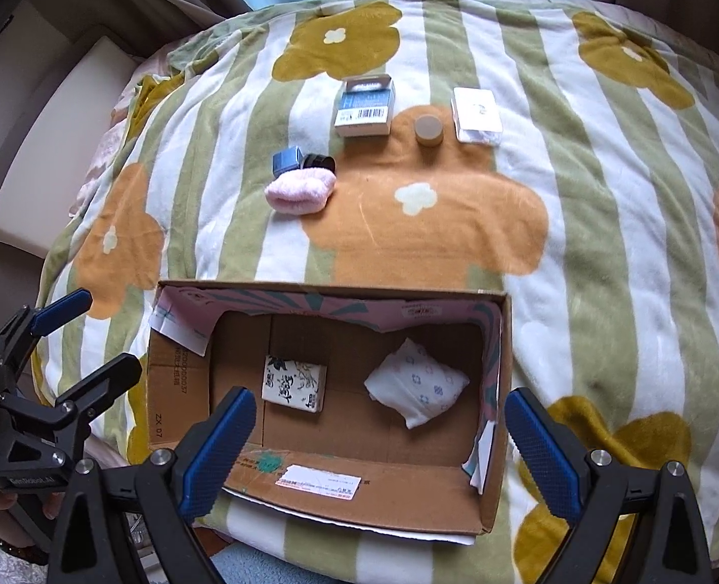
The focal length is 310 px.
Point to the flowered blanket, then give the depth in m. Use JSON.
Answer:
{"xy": [604, 211], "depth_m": 0.242}

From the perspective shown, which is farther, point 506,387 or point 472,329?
point 472,329

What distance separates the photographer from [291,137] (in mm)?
405

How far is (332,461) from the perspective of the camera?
0.255 meters

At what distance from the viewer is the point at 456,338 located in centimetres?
27.1

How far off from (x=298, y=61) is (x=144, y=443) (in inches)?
26.96

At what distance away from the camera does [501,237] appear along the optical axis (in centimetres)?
27.2

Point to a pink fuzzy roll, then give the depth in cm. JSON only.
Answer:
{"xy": [302, 190], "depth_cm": 33.4}

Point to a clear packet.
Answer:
(477, 114)

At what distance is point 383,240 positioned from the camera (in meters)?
0.311

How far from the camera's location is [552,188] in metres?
0.270

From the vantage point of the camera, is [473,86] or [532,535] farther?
[473,86]

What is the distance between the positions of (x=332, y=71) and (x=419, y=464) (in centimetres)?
56.8

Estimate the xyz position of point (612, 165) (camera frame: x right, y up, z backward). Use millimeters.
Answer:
(292, 153, -250)

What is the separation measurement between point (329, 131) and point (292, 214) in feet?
0.442

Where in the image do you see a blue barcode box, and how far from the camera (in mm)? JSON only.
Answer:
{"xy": [365, 106], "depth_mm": 338}

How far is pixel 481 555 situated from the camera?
184mm

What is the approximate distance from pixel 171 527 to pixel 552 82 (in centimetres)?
55.5

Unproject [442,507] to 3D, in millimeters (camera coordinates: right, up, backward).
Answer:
(59, -156, -179)

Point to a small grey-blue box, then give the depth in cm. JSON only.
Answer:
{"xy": [287, 161], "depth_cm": 37.3}

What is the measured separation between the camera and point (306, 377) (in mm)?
287

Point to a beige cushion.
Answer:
[54, 161]
